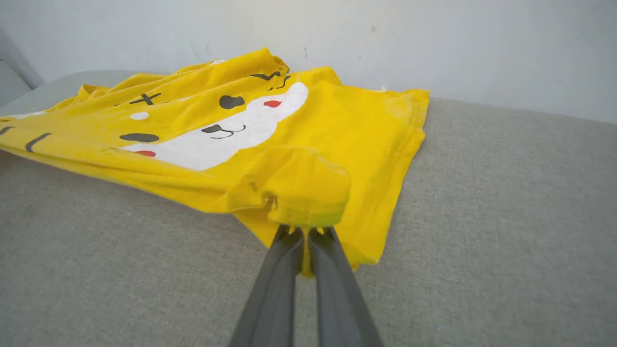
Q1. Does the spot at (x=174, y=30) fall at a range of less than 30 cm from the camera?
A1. No

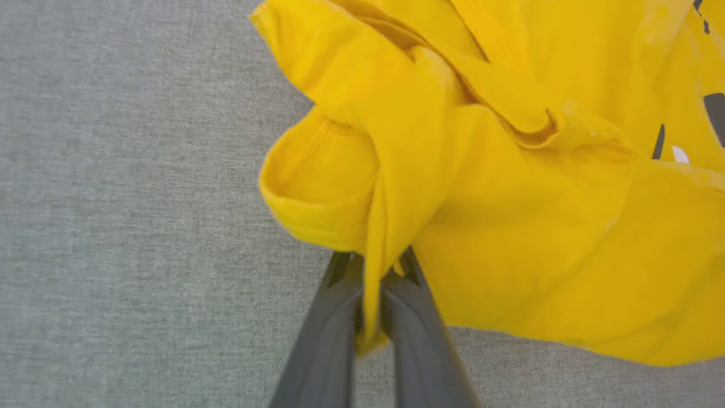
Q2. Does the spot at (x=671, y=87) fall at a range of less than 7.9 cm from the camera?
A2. No

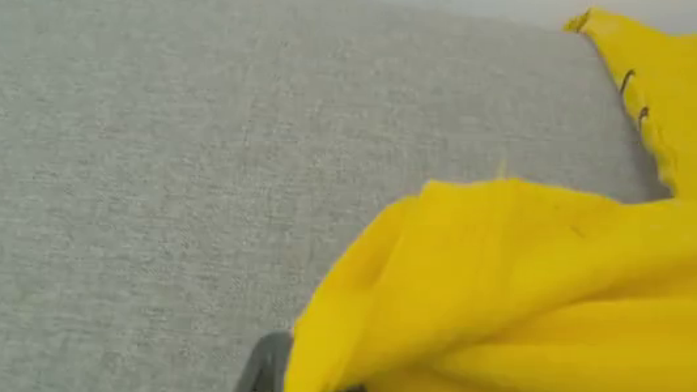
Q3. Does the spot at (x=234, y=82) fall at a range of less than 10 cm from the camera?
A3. No

